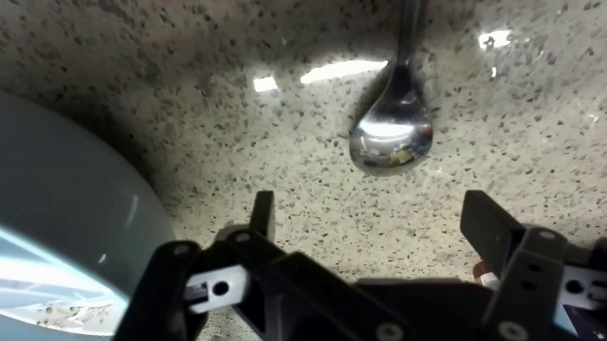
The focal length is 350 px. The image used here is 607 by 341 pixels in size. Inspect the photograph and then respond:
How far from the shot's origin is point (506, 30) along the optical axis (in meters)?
0.142

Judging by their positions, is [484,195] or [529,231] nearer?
[529,231]

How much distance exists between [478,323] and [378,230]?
0.147 m

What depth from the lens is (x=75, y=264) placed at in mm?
103

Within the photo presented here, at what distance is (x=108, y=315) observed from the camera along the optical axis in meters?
0.221

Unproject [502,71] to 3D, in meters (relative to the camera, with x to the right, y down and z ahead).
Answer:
(0.087, -0.044, 0.154)

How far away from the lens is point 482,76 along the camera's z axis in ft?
0.511

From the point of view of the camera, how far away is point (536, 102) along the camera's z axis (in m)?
0.162

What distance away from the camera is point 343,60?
15.6 cm

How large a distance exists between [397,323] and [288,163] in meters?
0.133

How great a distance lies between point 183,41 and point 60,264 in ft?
0.333

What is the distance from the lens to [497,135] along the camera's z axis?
0.577 feet

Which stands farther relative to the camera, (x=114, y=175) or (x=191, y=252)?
(x=114, y=175)

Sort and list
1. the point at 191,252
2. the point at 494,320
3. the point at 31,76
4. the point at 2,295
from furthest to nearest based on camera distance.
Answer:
the point at 2,295, the point at 31,76, the point at 191,252, the point at 494,320

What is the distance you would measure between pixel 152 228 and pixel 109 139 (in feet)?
0.234

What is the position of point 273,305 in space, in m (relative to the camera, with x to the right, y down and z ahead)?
(-0.009, 0.037, 0.095)

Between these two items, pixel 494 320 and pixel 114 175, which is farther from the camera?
pixel 114 175

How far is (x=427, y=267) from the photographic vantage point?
0.828ft

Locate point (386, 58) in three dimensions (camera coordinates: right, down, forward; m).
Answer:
(0.035, -0.050, 0.153)

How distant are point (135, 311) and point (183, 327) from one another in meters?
0.012

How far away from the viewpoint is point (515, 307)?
0.077 metres

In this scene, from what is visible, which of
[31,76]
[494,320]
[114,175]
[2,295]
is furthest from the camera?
[2,295]

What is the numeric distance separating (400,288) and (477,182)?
0.127 m
